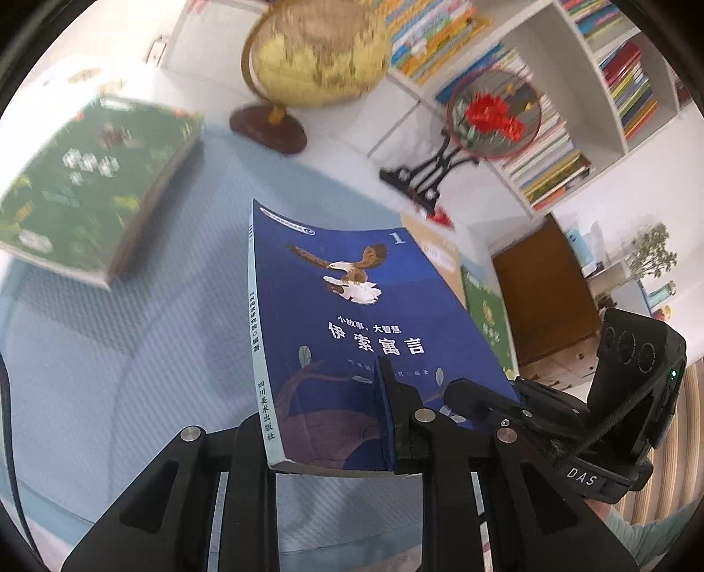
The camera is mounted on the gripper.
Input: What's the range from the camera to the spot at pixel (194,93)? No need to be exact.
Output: around 32 cm
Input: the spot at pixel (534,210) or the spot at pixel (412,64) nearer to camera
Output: the spot at pixel (412,64)
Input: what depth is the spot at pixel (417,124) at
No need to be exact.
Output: around 47 cm
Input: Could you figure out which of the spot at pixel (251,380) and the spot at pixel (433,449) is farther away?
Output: the spot at pixel (251,380)
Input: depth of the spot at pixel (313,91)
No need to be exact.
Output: around 26 cm
